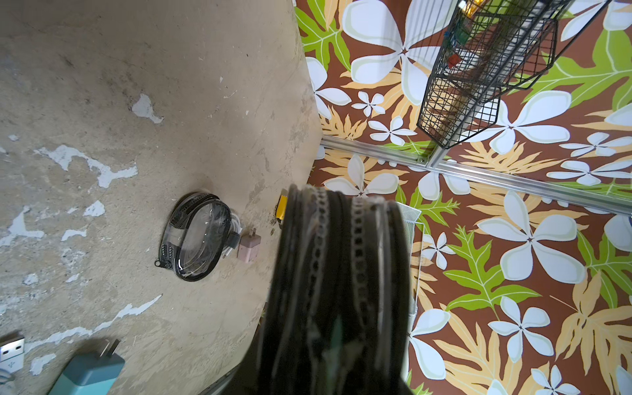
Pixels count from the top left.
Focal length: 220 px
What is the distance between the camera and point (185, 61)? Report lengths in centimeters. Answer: about 24 cm
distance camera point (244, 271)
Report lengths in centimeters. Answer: about 49 cm
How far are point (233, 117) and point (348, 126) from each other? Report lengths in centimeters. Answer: about 49 cm
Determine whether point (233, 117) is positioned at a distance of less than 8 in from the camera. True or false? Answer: false
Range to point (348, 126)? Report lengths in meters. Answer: about 0.76 m
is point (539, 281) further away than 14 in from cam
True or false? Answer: true
